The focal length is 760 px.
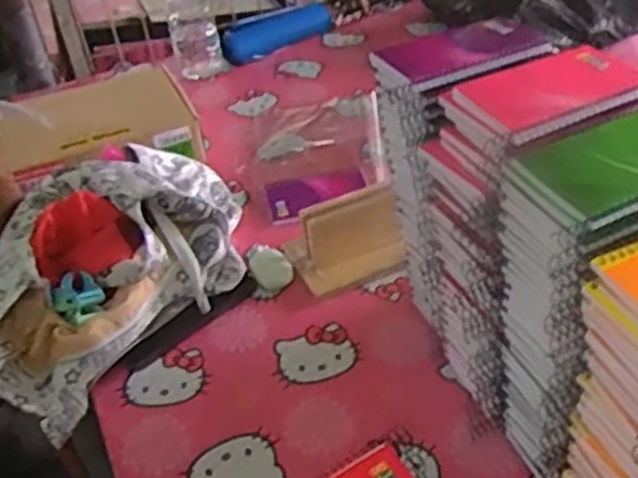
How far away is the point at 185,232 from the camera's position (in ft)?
2.791

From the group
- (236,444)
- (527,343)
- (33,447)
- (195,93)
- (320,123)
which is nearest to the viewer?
(527,343)

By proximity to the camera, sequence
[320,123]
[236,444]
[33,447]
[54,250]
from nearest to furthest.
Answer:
[236,444] < [54,250] < [320,123] < [33,447]

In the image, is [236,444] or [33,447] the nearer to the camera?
[236,444]

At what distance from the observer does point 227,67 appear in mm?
1335

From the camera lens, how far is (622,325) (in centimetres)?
43.4

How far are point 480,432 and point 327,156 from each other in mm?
514

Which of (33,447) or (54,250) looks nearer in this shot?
(54,250)

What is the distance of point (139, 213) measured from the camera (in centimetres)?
78.3

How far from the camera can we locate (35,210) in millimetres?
814

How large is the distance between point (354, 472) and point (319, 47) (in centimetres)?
100.9

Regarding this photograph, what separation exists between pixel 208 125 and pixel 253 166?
6.15 inches

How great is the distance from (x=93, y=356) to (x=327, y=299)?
247 millimetres

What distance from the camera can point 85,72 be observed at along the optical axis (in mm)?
1408

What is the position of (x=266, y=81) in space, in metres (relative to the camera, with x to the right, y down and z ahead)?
(-0.087, -0.263, 1.273)

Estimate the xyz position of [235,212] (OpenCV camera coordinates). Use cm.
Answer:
(-10.0, -3.2, 91.8)

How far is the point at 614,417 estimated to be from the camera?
1.538ft

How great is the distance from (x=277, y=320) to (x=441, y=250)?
0.227m

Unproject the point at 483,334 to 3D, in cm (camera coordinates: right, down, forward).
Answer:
(13.5, 7.8, 62.0)

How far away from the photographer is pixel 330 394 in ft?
2.403

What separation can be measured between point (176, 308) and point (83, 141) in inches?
12.11

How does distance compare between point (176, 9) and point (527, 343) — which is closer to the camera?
point (527, 343)

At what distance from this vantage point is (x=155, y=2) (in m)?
1.307
